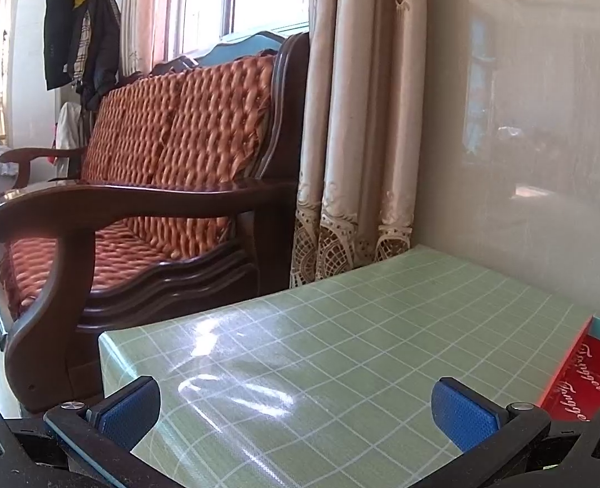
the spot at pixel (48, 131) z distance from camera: 243 centimeters.
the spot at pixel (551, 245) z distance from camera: 57 centimeters.
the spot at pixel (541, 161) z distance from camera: 56 centimeters.
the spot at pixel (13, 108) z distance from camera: 232 centimeters.
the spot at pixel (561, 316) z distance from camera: 46 centimeters.
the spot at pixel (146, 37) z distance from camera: 161 centimeters.
